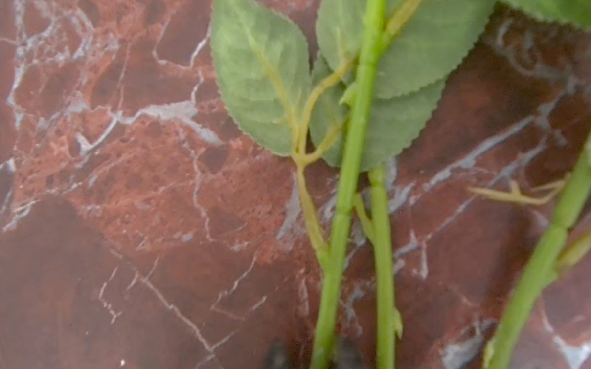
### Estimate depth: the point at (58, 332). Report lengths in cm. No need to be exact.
12 cm

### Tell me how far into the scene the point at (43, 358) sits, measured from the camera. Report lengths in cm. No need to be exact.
12 cm

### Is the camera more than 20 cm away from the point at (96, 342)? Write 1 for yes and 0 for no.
0

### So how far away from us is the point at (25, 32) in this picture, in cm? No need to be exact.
12 cm

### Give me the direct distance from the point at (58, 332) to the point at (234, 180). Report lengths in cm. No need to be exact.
8 cm

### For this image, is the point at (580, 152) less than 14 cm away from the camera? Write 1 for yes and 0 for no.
1

